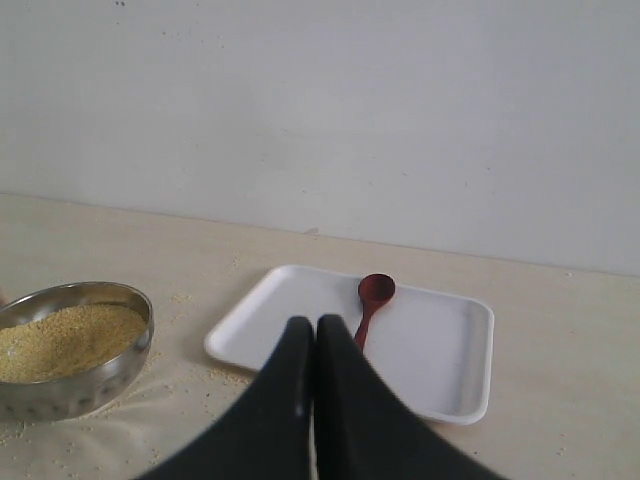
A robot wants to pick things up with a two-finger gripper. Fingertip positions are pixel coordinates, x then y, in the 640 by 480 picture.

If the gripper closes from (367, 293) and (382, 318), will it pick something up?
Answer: No

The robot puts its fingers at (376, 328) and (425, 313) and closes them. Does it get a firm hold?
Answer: No

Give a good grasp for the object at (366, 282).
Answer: [[350, 295], [401, 299]]

